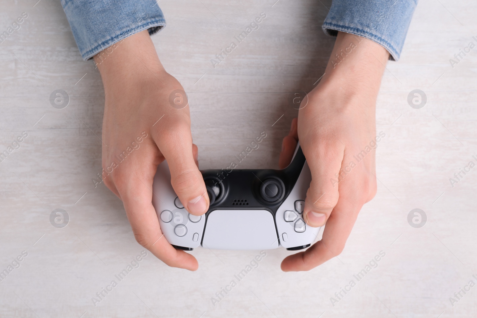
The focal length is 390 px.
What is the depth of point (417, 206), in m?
0.425
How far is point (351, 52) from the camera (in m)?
0.375
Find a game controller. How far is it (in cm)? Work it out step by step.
Position in the image: (239, 209)
Endpoints: (158, 214), (304, 204)
Span in the image = sqrt((304 - 158)^2 + (214 - 204)^2) = 146 px
Actual span ≈ 13.3 cm
Depth = focal length * actual span / span in the image = 390 * 13.3 / 146 = 35.5 cm
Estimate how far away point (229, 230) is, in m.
0.353
